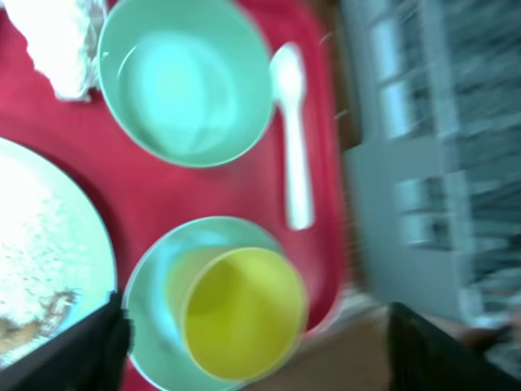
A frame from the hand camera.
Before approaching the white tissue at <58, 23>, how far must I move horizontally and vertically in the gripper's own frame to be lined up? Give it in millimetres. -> Left 116 millimetres, up 73 millimetres
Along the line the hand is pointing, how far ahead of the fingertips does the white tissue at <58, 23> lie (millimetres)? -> 156 millimetres
